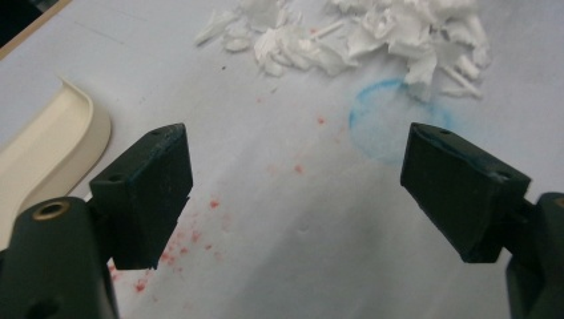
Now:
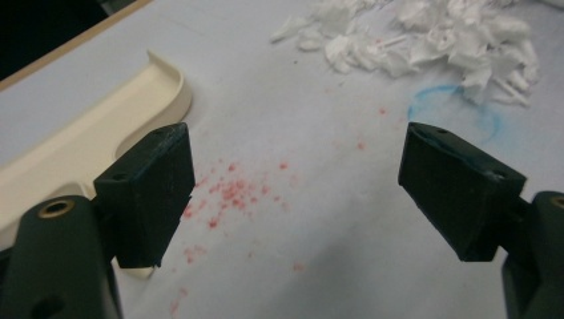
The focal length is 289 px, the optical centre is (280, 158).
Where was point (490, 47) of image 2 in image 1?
[432, 29]
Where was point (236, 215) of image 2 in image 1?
[164, 274]
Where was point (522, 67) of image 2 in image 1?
[470, 49]
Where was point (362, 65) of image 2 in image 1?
[295, 65]
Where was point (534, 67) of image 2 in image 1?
[483, 47]
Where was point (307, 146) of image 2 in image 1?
[240, 176]
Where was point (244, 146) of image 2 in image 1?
hidden
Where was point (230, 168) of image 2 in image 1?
hidden
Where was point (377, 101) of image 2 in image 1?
[314, 108]
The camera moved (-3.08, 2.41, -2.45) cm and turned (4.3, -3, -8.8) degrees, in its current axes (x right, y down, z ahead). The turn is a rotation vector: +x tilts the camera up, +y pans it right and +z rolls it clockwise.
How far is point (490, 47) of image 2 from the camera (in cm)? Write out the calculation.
Same point in image 1: (432, 29)
Lens distortion: small
Without the rotation = (432, 29) rotated by (-4.3, 3, 8.8) degrees = (464, 76)
Parallax in y = 76 - 47 = 29 px
Pixels from centre = 76 - 158 = -82 px
Depth = (focal length * move down - pixels from centre * move ahead) / parallax = (289 * 2.41 - (-82) * (-2.45)) / 29 = (696.49 - 200.9) / 29 = 495.59 / 29 = 17.1 cm
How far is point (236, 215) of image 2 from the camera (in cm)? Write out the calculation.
Same point in image 1: (164, 274)
Lens distortion: small
Without the rotation = (164, 274) rotated by (-4.3, 3, 8.8) degrees = (160, 279)
Parallax in x = 160 - 236 = -76 px
Pixels from centre = 160 - 280 = -120 px
Depth = (focal length * move right - pixels from centre * move ahead) / parallax = (289 * (-3.08) - (-120) * (-2.45)) / (-76) = (-890.12 - 294) / (-76) = -1184.12 / (-76) = 15.6 cm
